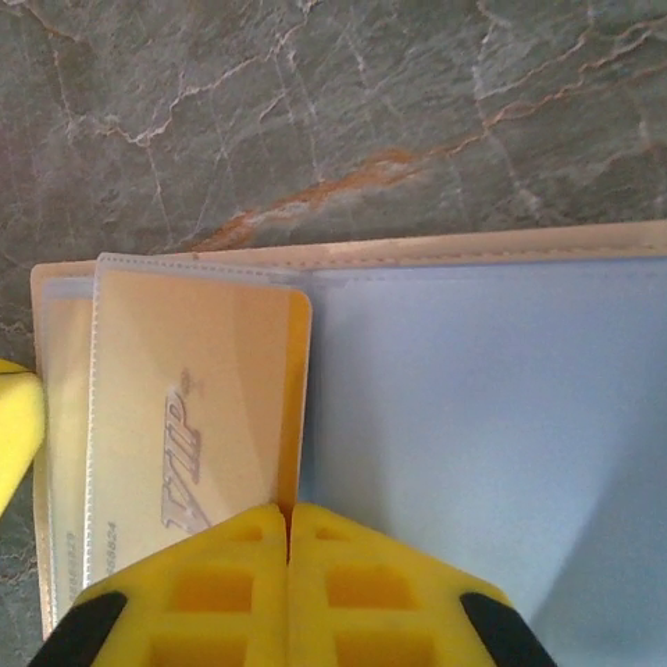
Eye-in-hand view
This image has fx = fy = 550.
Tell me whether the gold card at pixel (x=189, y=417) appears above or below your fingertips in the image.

above

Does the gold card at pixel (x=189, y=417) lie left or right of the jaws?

left

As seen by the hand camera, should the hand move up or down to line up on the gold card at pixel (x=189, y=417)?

up

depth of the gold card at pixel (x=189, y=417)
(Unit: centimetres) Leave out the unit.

10.3

